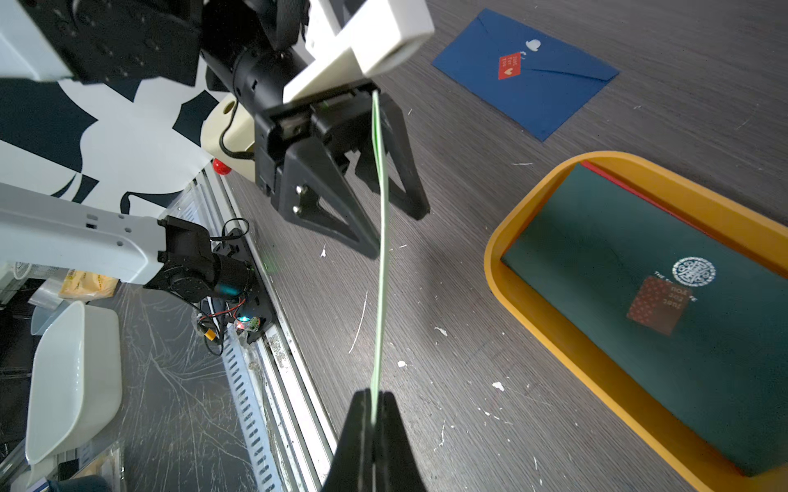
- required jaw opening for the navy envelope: 114 mm
